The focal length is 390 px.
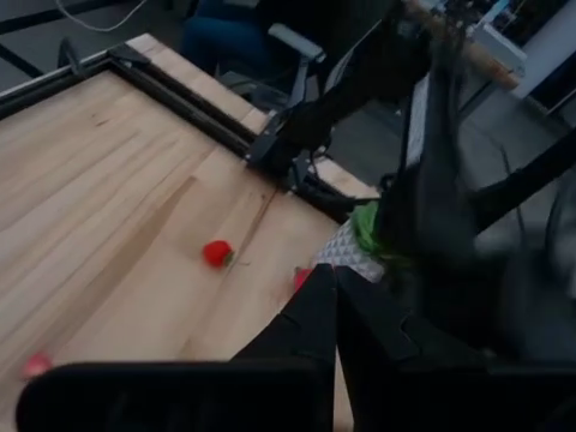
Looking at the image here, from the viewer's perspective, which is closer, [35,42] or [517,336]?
[517,336]

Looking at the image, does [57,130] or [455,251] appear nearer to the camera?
[455,251]

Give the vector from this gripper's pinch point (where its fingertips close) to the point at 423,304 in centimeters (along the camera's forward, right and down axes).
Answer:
(15.7, 8.1, 4.1)

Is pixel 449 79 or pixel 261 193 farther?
pixel 261 193

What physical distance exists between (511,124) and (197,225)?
496.7 centimetres

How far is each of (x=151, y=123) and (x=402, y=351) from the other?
0.730 meters

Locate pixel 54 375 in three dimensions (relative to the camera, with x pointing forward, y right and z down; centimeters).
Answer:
(3.5, -2.1, 1.4)

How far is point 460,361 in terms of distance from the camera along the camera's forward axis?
57 millimetres

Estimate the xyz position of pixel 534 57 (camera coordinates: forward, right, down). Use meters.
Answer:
(4.035, 2.621, -1.689)

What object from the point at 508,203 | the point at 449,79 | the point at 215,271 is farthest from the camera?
the point at 508,203

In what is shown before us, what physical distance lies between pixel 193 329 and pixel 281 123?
1.443 feet

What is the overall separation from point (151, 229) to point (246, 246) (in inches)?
5.99

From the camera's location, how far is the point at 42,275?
1.512ft

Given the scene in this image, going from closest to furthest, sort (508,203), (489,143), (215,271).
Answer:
(215,271) < (508,203) < (489,143)

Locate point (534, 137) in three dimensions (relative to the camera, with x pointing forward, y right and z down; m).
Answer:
(4.680, 3.039, -0.968)

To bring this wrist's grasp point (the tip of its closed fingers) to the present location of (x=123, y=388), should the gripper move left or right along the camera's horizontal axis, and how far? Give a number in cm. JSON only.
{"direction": "left", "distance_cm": 2.8}

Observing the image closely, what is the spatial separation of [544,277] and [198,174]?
1.874 feet

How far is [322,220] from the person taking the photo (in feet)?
2.582

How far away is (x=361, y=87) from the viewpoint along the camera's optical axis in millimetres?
527

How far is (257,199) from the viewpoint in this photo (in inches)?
28.74

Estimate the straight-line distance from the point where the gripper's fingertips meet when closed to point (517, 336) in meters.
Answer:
0.156

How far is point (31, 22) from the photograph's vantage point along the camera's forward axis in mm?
2055

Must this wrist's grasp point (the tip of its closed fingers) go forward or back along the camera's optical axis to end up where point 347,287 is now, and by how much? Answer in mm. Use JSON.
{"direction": "back", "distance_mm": 20}

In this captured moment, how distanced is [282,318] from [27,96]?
68.8cm

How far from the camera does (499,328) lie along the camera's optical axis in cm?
21.2

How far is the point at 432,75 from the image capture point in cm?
37.2

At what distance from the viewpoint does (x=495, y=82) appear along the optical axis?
2.323 meters
